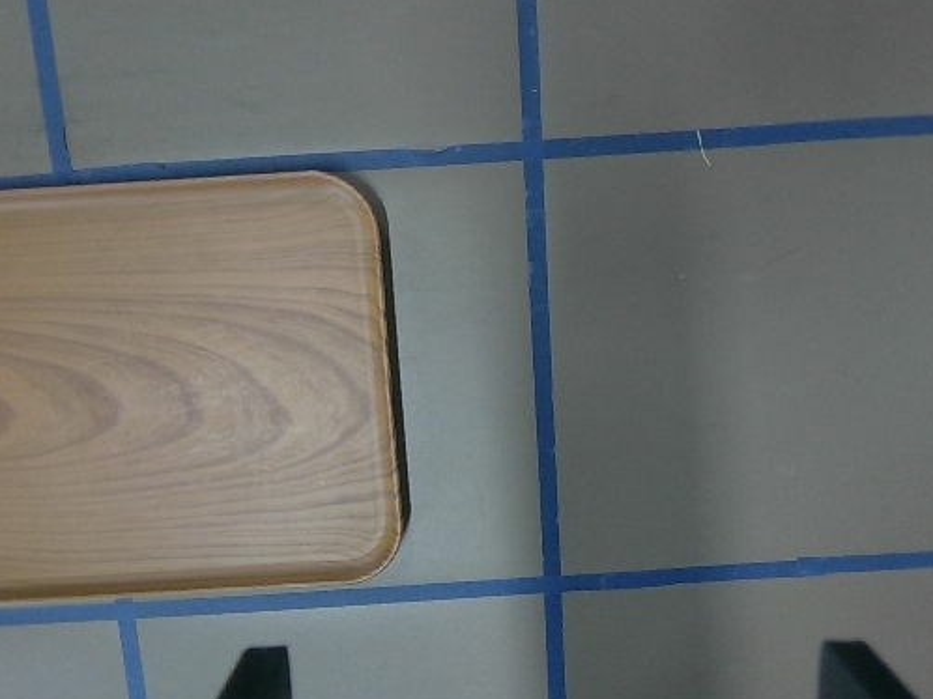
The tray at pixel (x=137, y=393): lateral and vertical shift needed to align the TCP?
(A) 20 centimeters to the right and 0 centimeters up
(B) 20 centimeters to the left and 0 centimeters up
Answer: (B)
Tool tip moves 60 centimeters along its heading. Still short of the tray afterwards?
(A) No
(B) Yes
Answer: (A)
